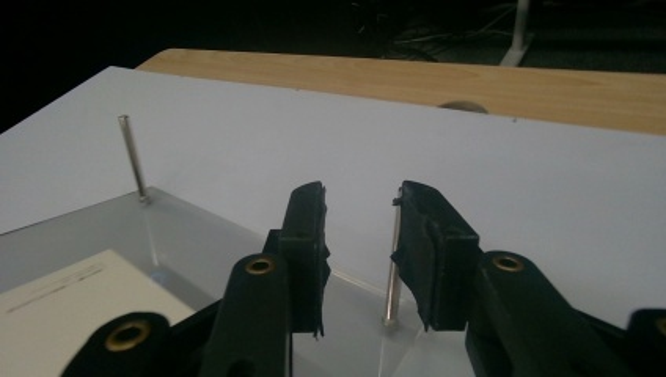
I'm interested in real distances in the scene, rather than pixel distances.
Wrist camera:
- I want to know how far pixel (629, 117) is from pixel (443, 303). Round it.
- About 0.27 m
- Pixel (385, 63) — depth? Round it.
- About 0.38 m
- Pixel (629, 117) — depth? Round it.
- About 0.25 m
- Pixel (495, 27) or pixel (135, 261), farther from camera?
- Pixel (495, 27)
